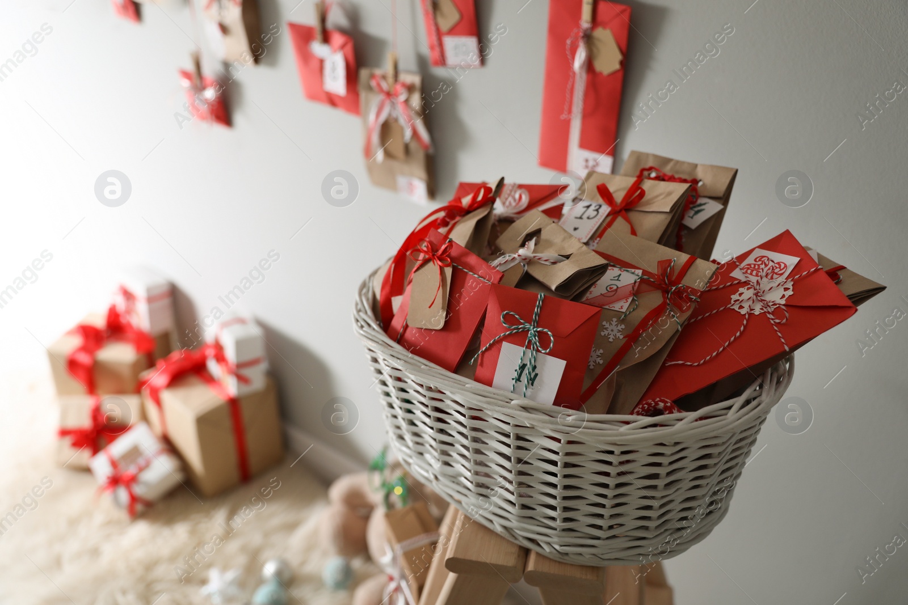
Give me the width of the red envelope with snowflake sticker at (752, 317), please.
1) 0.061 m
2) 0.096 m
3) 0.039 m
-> 2
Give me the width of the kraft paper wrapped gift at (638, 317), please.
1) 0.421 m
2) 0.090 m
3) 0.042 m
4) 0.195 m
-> 2
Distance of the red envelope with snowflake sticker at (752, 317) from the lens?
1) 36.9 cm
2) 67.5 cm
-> 2
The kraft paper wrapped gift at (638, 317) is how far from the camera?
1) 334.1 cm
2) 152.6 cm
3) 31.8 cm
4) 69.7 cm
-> 4
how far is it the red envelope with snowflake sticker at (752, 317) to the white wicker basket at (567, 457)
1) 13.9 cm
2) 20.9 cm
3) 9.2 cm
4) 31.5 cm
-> 2
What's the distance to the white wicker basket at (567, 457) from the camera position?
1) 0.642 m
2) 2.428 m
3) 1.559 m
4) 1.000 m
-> 1
